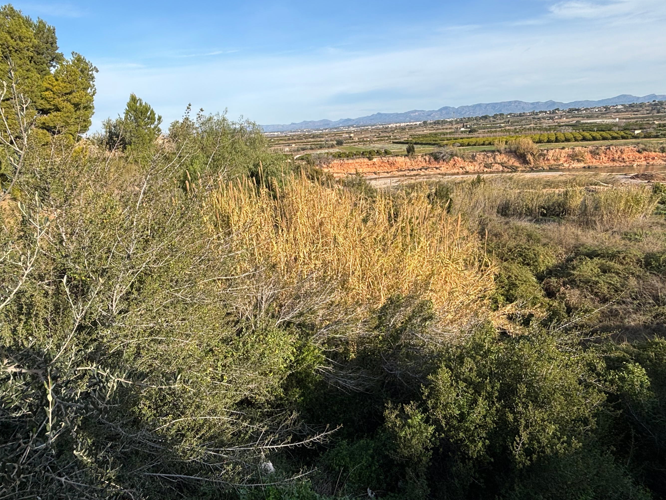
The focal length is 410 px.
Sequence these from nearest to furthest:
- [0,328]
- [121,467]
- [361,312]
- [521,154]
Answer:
[0,328] < [121,467] < [361,312] < [521,154]

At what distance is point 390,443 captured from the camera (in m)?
4.20

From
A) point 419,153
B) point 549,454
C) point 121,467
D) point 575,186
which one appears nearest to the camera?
point 121,467

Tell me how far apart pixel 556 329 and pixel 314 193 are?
13.4 feet

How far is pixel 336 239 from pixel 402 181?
15653 mm

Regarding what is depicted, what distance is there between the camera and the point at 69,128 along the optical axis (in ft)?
42.9

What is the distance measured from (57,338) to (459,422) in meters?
3.37

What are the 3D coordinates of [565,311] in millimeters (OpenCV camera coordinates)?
(4412, 1138, 8144)

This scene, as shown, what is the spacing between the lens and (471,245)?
7918 mm

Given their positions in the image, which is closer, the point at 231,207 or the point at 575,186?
the point at 231,207

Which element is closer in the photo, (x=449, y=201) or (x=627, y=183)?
(x=449, y=201)

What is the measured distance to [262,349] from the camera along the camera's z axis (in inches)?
178

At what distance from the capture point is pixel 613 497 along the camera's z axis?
3.58 meters

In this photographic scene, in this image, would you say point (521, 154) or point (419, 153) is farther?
point (419, 153)

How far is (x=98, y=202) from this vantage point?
3524mm

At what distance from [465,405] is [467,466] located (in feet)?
1.62

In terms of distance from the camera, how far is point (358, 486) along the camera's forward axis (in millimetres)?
4025

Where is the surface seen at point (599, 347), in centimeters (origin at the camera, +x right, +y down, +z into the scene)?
(354, 127, 577)

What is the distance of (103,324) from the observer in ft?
9.87

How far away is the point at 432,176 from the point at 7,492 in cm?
2240

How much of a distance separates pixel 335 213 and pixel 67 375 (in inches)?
175

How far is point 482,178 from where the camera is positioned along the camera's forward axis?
17.4 meters

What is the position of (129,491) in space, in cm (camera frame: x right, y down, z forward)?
(-117, 137, 244)
